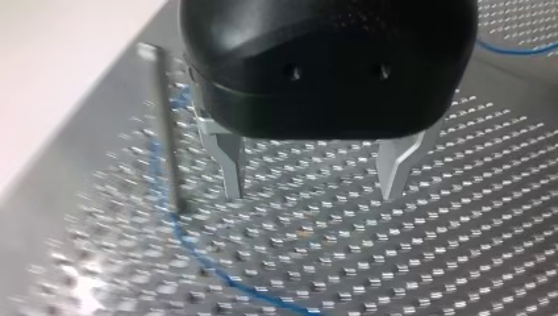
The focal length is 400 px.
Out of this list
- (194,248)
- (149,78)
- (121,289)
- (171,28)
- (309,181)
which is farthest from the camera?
(171,28)

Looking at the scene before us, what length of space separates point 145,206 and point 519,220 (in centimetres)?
32.9

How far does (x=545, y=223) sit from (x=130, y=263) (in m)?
0.363

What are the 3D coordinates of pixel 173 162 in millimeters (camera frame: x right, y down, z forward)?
(-71, -5, 258)

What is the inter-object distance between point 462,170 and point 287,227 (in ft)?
0.615

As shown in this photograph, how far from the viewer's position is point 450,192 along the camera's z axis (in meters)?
0.371

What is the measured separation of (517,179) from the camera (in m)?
0.397

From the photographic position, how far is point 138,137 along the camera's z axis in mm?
336

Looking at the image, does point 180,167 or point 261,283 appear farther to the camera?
point 180,167

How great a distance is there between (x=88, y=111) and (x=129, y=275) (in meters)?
0.149

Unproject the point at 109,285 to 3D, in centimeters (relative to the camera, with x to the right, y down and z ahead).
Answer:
(-11.9, 7.8, 27.4)

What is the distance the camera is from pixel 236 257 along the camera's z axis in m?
0.301

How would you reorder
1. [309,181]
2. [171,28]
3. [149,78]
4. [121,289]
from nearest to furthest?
[149,78] → [121,289] → [309,181] → [171,28]

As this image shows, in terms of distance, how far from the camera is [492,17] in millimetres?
538

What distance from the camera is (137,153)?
1.077ft

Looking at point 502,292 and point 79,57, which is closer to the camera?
point 502,292

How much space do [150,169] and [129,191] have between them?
2.5 centimetres

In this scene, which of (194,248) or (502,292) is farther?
(502,292)

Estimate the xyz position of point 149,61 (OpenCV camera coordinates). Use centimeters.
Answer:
(-6.1, -5.0, 18.4)

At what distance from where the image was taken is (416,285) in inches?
12.48

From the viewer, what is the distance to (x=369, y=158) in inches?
14.66

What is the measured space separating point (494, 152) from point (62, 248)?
1.302ft

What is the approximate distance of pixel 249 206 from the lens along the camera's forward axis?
1.063 feet
